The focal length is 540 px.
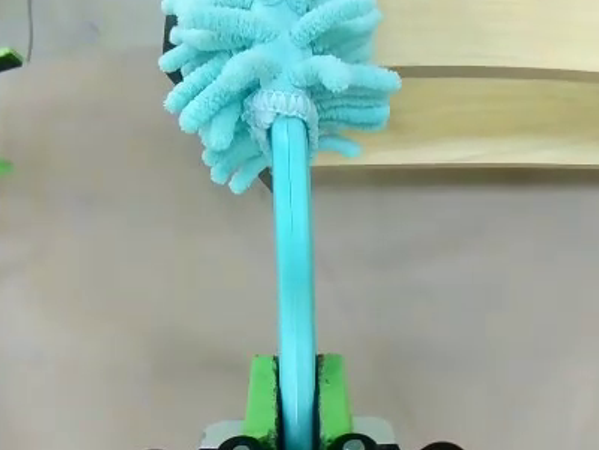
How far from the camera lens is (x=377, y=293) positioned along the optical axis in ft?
1.823

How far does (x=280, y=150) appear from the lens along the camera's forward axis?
0.447 ft

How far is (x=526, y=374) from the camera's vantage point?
0.528 meters

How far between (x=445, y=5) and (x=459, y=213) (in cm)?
35.3

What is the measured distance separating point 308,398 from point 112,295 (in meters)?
0.505

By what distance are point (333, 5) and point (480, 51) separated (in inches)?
4.53

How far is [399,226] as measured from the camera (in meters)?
0.562

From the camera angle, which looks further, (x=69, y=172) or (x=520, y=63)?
(x=69, y=172)

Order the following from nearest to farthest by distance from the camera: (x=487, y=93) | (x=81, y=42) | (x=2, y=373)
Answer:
(x=487, y=93) → (x=2, y=373) → (x=81, y=42)

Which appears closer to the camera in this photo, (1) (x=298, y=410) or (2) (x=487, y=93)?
(1) (x=298, y=410)

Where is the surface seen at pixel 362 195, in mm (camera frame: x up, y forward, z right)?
(32, 571, 67)

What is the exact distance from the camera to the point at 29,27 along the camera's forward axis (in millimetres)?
1666

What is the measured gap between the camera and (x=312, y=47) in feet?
0.467

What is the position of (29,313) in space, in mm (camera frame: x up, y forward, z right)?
(-108, 592, -328)

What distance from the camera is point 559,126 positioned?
15.62 inches

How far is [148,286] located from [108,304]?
0.179 feet

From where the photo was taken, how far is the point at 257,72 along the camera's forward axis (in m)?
0.136

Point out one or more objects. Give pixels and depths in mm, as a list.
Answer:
- fluffy teal duster (271, 24): 138 mm
